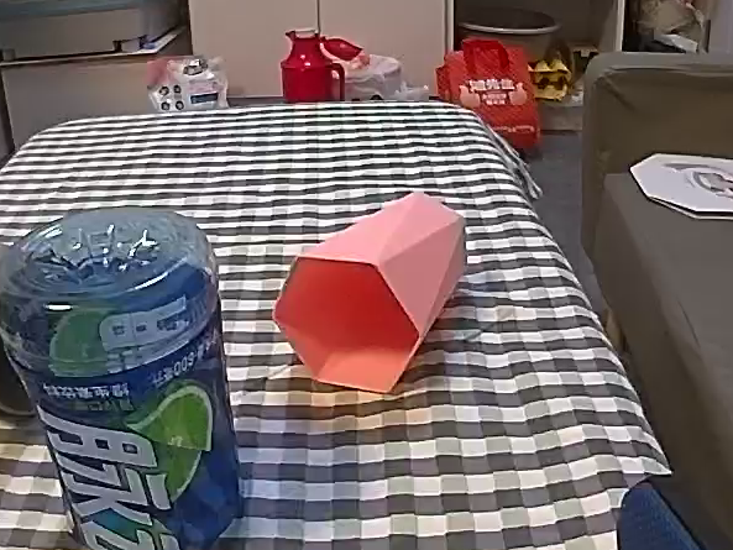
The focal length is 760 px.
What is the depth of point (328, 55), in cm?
169.0
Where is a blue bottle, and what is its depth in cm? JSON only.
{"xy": [109, 310], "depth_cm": 20.3}
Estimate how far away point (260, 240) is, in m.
0.46
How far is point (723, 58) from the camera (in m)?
1.02
